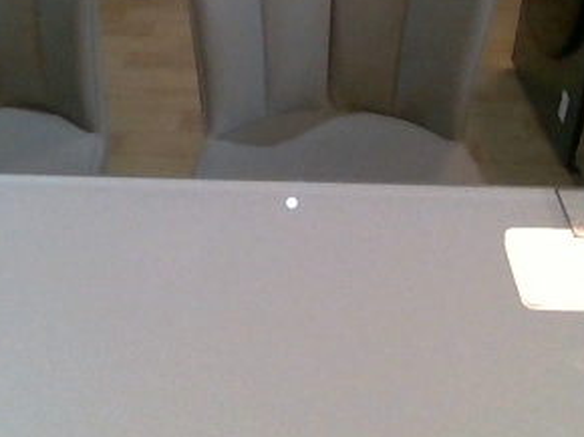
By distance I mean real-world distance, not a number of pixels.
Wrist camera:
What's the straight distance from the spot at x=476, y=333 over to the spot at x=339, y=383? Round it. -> 5 inches.
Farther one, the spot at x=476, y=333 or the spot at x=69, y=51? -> The spot at x=69, y=51.
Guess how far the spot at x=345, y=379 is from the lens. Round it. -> 23 inches.
